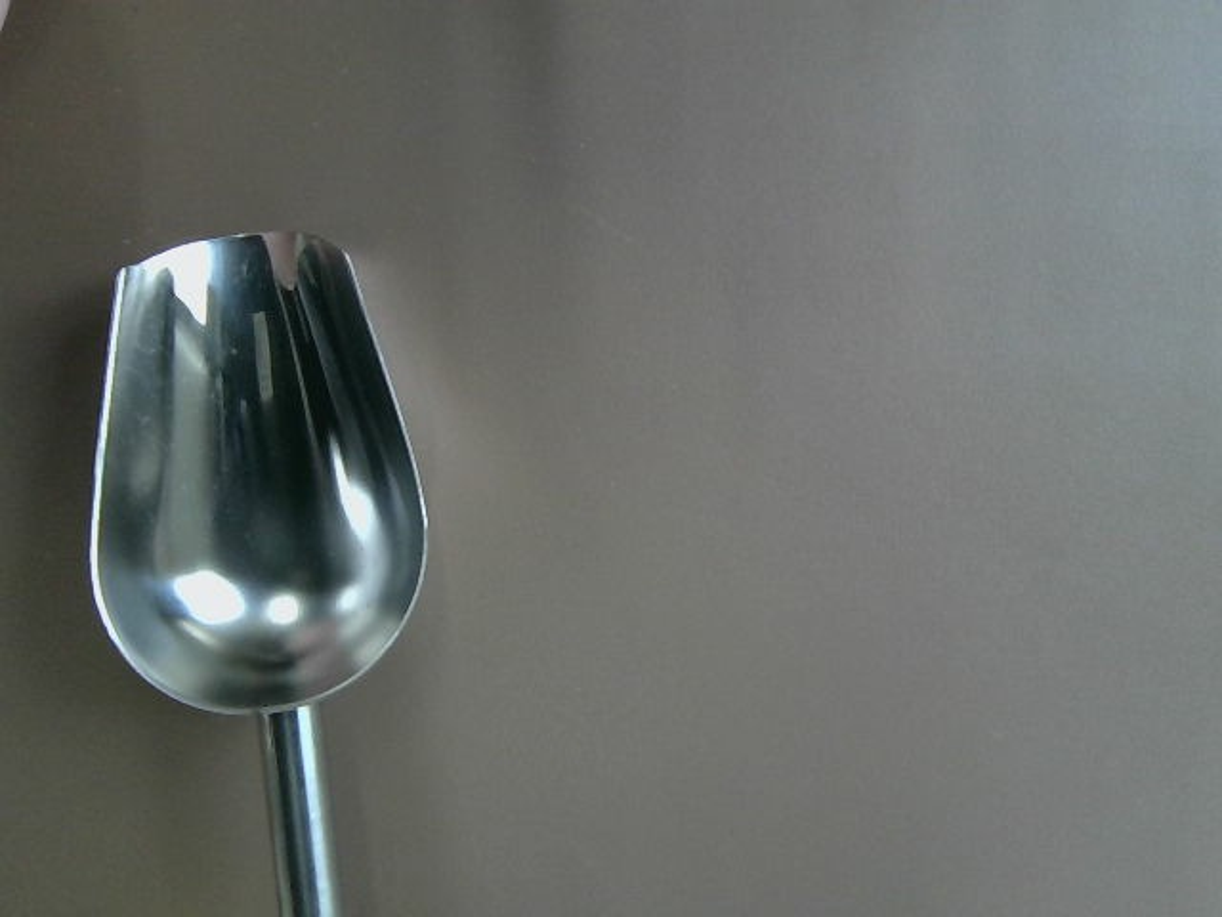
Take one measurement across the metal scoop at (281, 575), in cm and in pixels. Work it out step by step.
Real size ≈ 9.5 cm
Endpoints: (92, 575), (422, 575)
Size in pixels = 422 - 92 = 330 px
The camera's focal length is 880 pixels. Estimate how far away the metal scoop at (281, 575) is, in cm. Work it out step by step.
Depth = focal length × real size / size in pixels = 880 × 9.5 / 330 = 25.3 cm
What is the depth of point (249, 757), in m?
0.303
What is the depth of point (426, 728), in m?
0.307
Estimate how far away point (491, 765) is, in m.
0.310
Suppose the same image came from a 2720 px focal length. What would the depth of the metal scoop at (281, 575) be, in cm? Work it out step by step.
Depth = focal length × real size / size in pixels = 2720 × 9.5 / 330 = 78.3 cm
